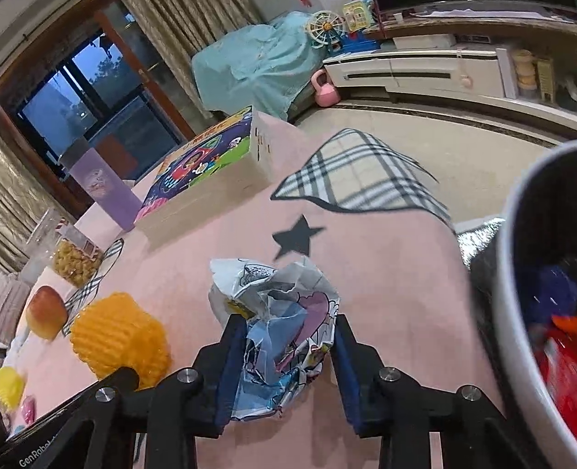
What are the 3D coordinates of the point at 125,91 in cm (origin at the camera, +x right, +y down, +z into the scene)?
(-218.4, -196.8, 299.6)

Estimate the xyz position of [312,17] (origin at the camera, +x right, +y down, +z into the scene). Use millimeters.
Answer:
(156, -1400, 1420)

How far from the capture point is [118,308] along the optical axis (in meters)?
0.175

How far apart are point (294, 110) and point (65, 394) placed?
185.9 cm

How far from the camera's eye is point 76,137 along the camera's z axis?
2900mm

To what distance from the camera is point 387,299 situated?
143mm

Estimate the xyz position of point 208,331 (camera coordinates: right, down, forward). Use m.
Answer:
(-0.059, 0.071, 0.194)

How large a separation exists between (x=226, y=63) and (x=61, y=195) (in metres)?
1.892

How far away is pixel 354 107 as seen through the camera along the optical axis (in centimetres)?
159.0

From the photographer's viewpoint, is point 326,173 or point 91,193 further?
point 91,193

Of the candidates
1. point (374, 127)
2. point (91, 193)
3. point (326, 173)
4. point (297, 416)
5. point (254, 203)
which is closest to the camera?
point (297, 416)

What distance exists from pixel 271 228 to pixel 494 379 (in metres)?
0.200

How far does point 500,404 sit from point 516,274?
0.053 m

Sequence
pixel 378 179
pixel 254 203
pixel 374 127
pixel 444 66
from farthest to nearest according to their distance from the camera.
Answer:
pixel 374 127 > pixel 444 66 > pixel 254 203 > pixel 378 179

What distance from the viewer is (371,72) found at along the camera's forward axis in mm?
1333

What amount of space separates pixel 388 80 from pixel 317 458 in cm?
158.4

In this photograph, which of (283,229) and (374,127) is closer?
(283,229)

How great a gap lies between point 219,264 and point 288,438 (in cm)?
9.5

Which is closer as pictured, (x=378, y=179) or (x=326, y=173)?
(x=378, y=179)

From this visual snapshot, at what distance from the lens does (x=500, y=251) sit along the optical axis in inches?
3.80

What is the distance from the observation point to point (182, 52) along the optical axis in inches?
78.29

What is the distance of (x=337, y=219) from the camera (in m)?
0.209

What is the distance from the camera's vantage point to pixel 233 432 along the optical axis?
0.421ft
